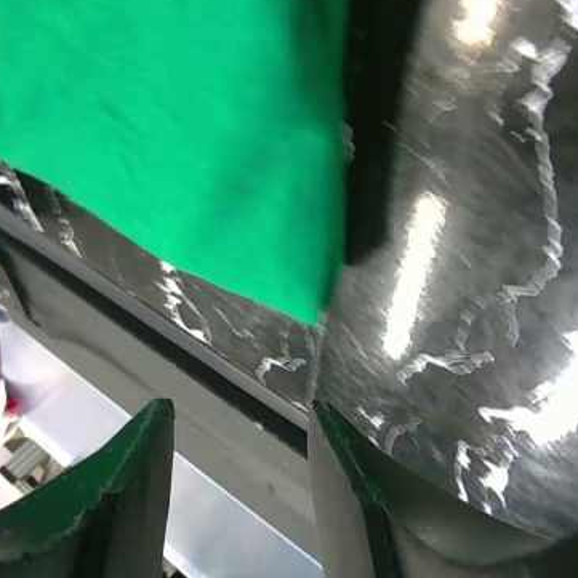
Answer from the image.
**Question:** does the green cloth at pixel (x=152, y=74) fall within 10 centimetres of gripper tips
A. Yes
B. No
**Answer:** A.

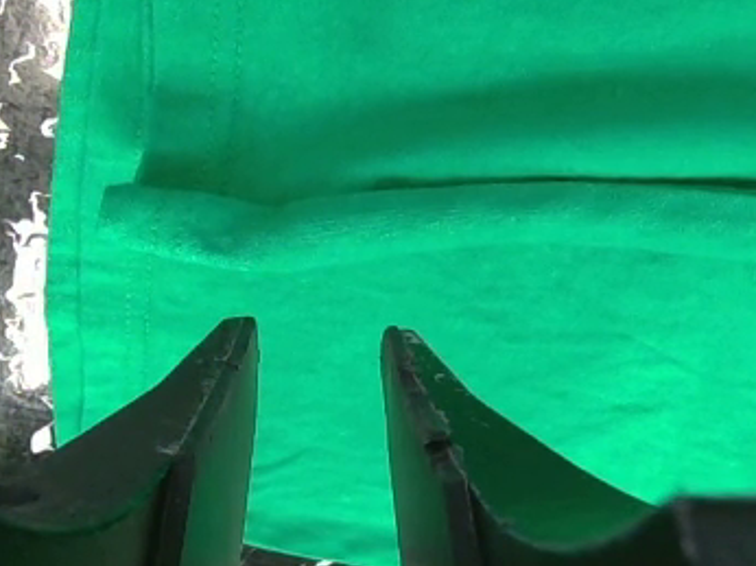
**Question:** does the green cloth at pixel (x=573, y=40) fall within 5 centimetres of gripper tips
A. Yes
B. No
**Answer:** B.

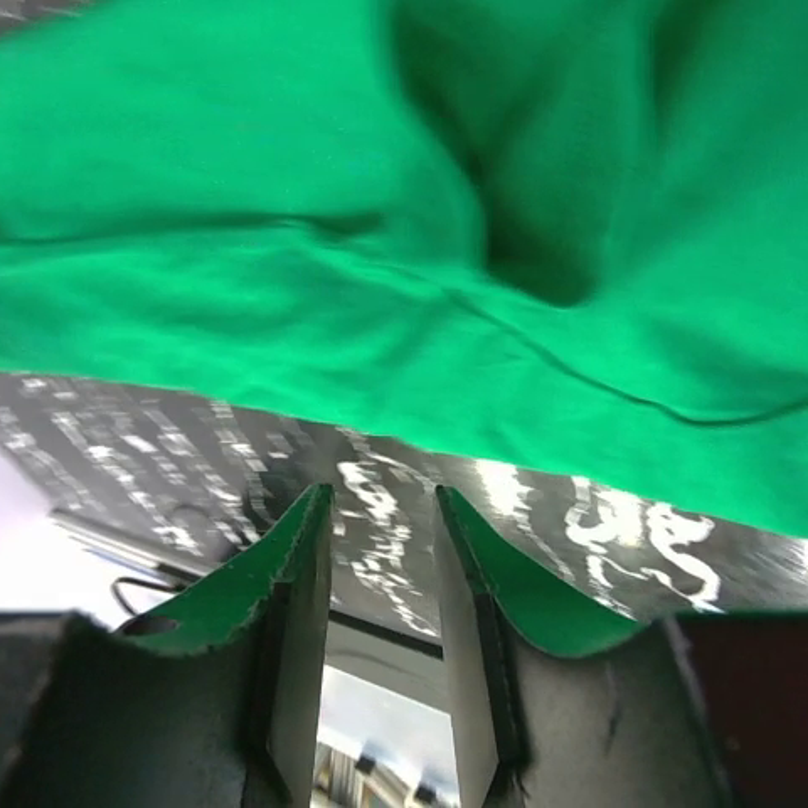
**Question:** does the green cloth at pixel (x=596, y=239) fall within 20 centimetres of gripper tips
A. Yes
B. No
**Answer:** A.

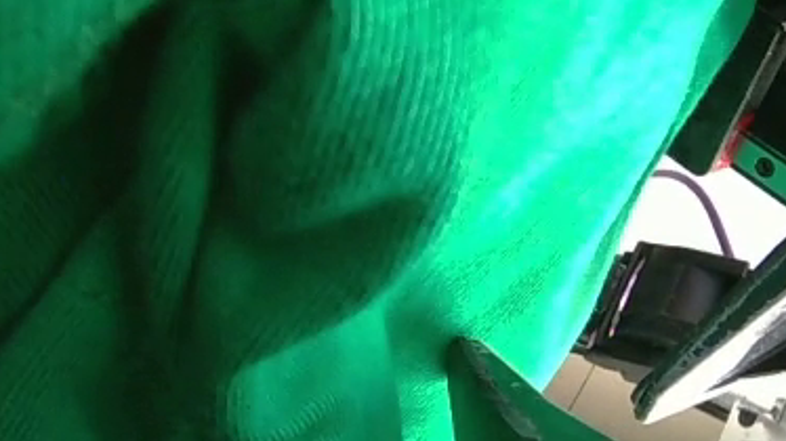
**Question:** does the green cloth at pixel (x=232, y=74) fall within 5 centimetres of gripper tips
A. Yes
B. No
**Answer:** B.

